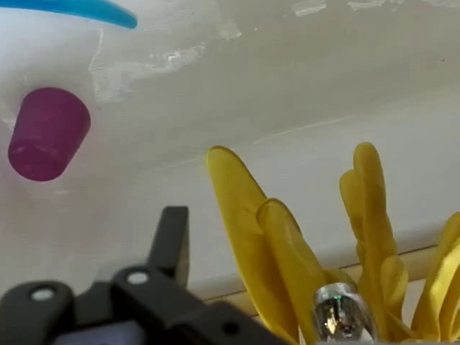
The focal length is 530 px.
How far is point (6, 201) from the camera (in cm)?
60.3
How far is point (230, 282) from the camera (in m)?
0.558
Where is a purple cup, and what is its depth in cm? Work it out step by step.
Location: (53, 119)
Edges: (34, 180), (64, 90)
Size in pixels = sqrt((64 - 34)^2 + (180 - 90)^2) = 95 px
Physical size: about 10.5 cm
Distance from the camera = focal length * physical size / size in pixels = 530 * 10.5 / 95 = 58.6 cm
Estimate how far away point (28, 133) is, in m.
0.526
